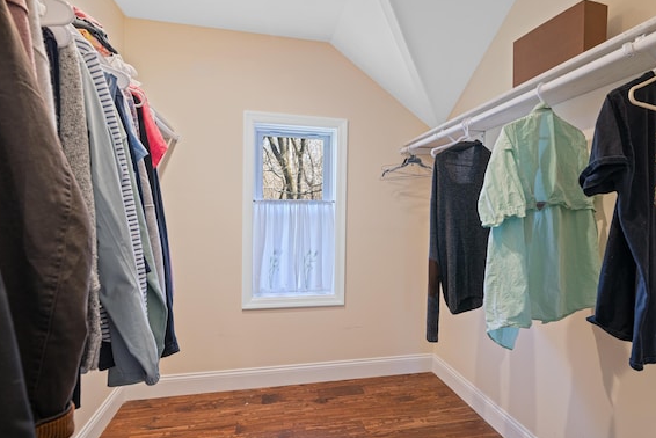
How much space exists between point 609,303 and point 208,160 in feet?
7.13

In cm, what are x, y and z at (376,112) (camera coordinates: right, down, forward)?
(36, -78, 247)

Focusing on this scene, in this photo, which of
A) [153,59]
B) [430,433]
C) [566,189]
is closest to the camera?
[566,189]

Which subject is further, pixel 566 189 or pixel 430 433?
pixel 430 433

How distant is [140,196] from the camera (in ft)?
3.21

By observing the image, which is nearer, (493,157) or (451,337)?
(493,157)

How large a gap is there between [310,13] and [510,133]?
1507 millimetres

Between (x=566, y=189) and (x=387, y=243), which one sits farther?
(x=387, y=243)

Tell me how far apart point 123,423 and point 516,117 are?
266 centimetres

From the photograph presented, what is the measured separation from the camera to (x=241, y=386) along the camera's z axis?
230 cm

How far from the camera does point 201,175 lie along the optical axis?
225 centimetres

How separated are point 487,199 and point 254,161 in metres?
1.64

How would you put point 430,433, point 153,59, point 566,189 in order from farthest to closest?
point 153,59 → point 430,433 → point 566,189

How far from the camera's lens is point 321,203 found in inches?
98.4

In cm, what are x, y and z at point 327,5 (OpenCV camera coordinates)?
(0, -127, 200)

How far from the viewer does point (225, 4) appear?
2.00m

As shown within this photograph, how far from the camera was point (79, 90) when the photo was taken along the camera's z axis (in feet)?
2.44

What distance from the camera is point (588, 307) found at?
1.20 metres

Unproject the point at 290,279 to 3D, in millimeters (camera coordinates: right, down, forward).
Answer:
(-280, 459, 2490)

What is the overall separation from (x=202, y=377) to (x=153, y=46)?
2184 mm

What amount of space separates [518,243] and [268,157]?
5.92ft

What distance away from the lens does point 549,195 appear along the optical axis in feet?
3.90

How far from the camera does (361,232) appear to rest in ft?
8.10
